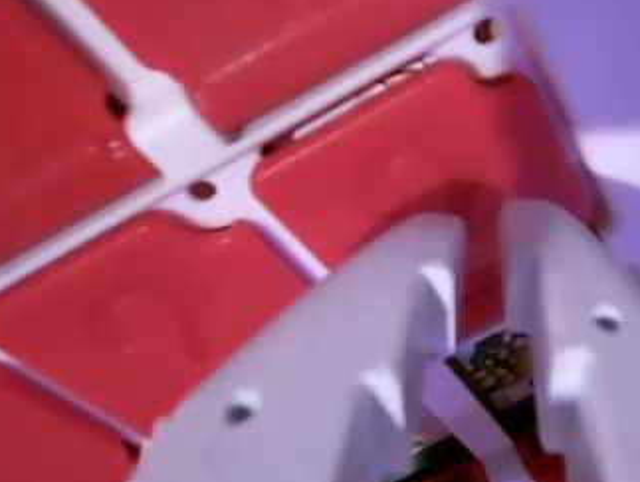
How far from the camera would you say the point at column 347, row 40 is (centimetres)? 6 centimetres.
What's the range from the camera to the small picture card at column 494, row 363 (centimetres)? 10 centimetres.
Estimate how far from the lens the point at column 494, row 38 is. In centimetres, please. 6 centimetres.
